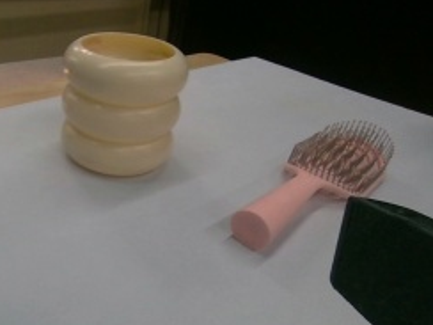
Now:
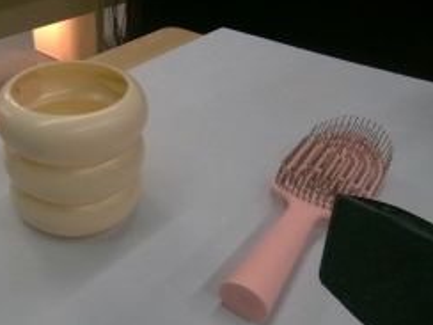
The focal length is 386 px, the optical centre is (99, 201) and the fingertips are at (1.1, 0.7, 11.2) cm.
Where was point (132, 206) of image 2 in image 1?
[161, 160]
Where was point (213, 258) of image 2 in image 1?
[227, 207]
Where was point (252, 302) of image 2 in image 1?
[259, 229]
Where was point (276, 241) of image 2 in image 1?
[283, 192]
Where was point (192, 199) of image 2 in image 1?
[213, 167]
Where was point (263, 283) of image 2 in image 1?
[269, 214]
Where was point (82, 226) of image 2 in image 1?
[118, 166]
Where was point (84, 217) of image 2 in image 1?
[120, 158]
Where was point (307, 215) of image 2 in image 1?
[312, 183]
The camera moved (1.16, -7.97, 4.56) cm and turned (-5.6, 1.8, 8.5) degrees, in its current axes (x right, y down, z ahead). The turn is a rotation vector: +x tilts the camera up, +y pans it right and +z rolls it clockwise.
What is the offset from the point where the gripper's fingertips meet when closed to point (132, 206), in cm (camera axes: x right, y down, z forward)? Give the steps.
Same point in image 1: (161, 160)
Lens distortion: small
Without the rotation = (161, 160) rotated by (5.6, -1.8, -8.5) degrees = (140, 114)
Disparity in y = 114 - 206 = -92 px
Pixels from centre = 114 - 201 = -87 px
Depth = (focal length * move down - pixels from centre * move ahead) / disparity = (386 * (-7.97) - (-87) * 4.56) / (-92) = (-3076.42 - (-396.72)) / (-92) = -2679.7 / (-92) = 29.1 cm
Right of the camera = (x - centre x) * depth / focal length = (132 - 99) * 29.1 / 386 = 2.5 cm
Down from the camera = (y - centre y) * depth / focal length = (206 - 201) * 29.1 / 386 = 0.4 cm
Offset = (right, down, depth) - fingertips = (2.5, 0.4, 29.1) - (1.1, 0.7, 11.2) = (1.4, -0.3, 17.9) cm
Would closing now pinch that exact spot? no
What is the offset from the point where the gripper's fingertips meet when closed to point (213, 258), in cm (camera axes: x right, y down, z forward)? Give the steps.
Same point in image 1: (227, 207)
Lens distortion: small
Without the rotation = (227, 207) rotated by (5.6, -1.8, -8.5) degrees = (211, 151)
Disparity in y = 151 - 258 = -107 px
Pixels from centre = 151 - 201 = -50 px
Depth = (focal length * move down - pixels from centre * move ahead) / disparity = (386 * (-7.97) - (-50) * 4.56) / (-107) = (-3076.42 - (-228)) / (-107) = -2848.42 / (-107) = 26.6 cm
Right of the camera = (x - centre x) * depth / focal length = (213 - 99) * 26.6 / 386 = 7.9 cm
Down from the camera = (y - centre y) * depth / focal length = (258 - 201) * 26.6 / 386 = 3.9 cm
Offset = (right, down, depth) - fingertips = (7.9, 3.9, 26.6) - (1.1, 0.7, 11.2) = (6.8, 3.2, 15.4) cm
Would closing now pinch that exact spot? no
